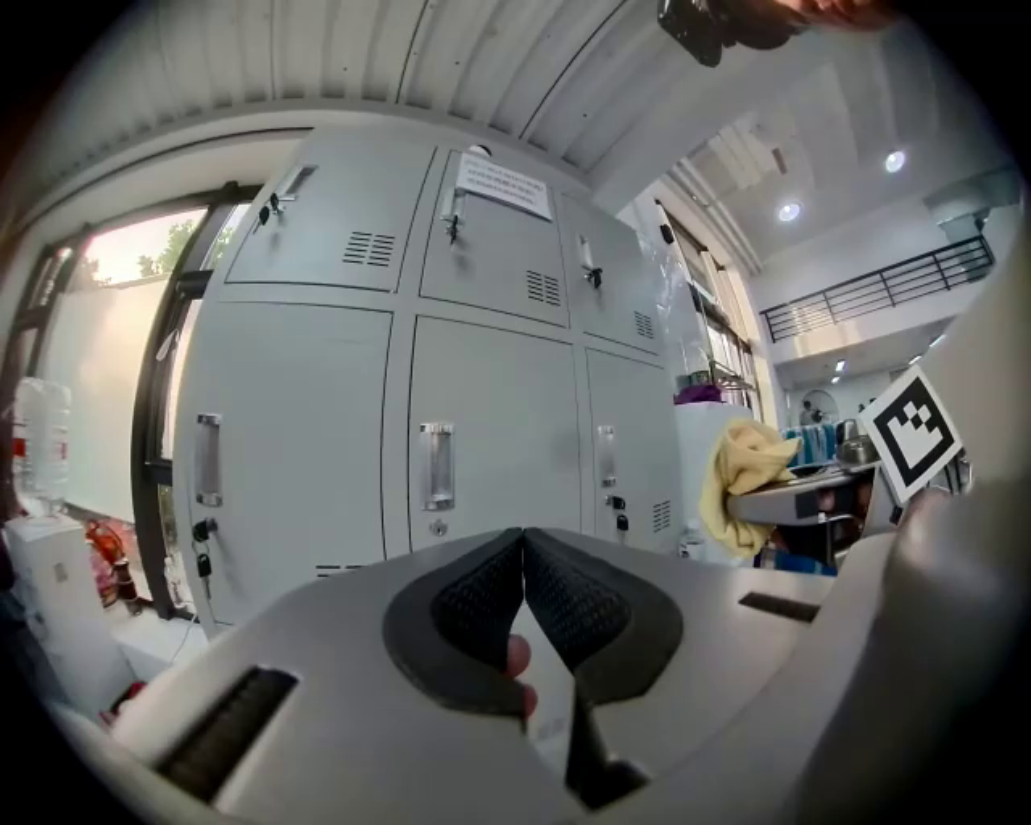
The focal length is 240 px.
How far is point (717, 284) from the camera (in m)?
3.620
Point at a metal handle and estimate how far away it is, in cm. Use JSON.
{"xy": [435, 437], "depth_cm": 29.4}
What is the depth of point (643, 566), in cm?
7.0
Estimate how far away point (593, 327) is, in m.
0.451
